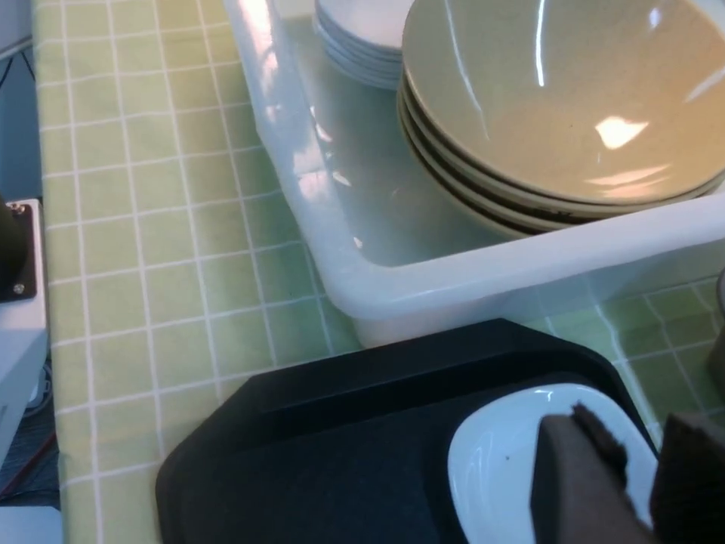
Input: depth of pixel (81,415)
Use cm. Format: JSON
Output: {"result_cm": 43.8}
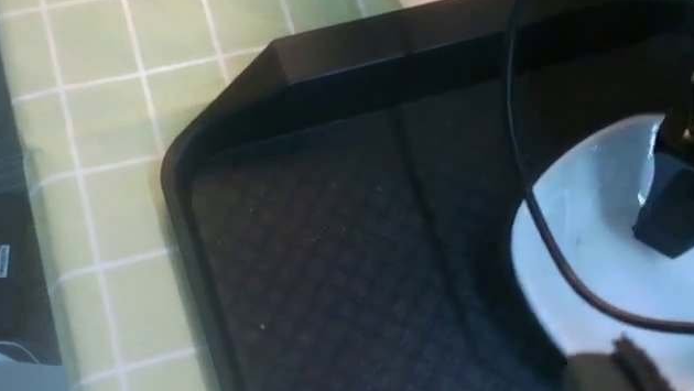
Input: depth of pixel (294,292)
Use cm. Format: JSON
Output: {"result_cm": 45.2}
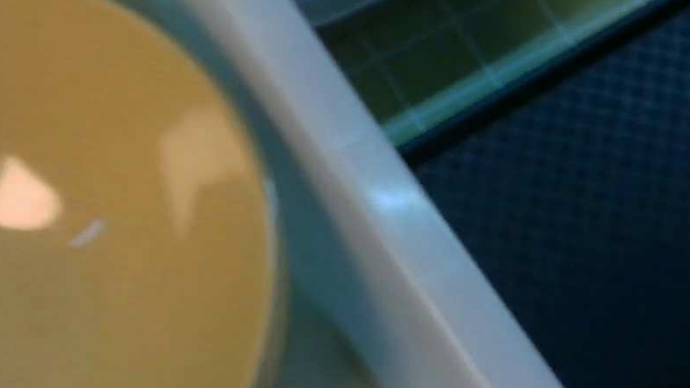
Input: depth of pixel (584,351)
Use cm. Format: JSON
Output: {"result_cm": 36.2}
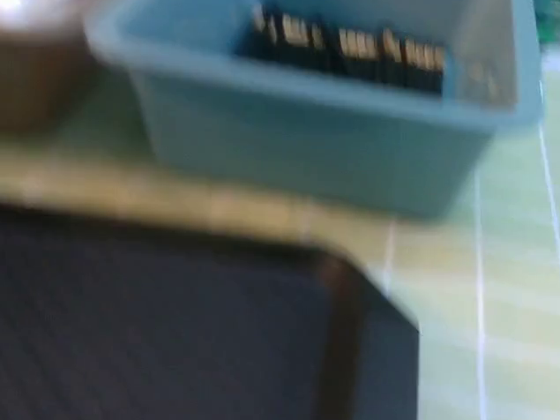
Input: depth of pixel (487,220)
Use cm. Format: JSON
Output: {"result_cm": 43.0}
